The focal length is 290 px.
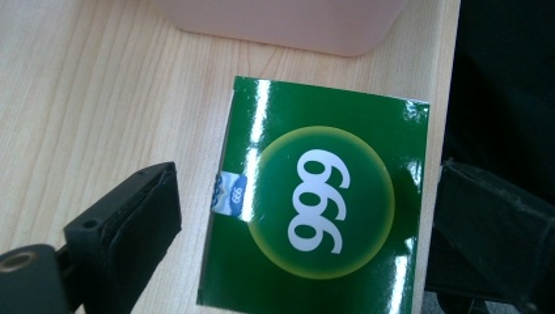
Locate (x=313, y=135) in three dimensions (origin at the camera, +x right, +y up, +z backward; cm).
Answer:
(1.3, 0.8, -10.7)

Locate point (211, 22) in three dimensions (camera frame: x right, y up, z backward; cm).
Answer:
(-4.1, 8.4, -17.7)

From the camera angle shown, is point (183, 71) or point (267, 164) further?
point (183, 71)

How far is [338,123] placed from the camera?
0.353 feet

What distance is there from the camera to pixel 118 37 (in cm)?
19.7

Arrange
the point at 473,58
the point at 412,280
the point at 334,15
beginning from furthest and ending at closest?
1. the point at 473,58
2. the point at 334,15
3. the point at 412,280

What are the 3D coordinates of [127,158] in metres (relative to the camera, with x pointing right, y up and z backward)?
(-0.099, -0.001, -0.186)

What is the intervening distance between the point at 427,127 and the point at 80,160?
20.4 centimetres

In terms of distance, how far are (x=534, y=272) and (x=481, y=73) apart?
18.2 centimetres

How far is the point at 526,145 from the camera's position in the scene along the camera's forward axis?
0.650 feet

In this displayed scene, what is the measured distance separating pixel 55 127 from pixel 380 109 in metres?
0.206

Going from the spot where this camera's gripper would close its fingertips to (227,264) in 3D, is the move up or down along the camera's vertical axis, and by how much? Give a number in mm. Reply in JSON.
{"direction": "down", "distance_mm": 31}

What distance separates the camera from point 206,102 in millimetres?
189

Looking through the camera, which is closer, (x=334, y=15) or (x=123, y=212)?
(x=123, y=212)

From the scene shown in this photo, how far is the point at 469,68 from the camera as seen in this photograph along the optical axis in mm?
203

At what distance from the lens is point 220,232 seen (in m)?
0.103

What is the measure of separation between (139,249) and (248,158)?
48 millimetres

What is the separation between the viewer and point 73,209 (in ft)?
0.601

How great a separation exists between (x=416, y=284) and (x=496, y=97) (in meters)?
0.142

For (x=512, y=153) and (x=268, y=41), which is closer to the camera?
(x=268, y=41)

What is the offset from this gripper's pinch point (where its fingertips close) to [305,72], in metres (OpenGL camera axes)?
(0.009, 0.064, -0.076)

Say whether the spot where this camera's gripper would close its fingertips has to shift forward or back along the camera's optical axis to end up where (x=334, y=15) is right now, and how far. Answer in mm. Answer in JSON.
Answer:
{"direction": "forward", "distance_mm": 34}

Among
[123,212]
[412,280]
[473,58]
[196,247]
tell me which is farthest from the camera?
[473,58]

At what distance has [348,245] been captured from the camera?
3.98 inches

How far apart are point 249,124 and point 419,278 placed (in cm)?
14.3

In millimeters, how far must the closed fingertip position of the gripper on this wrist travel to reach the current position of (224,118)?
93

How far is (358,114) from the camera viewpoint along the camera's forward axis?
109 millimetres
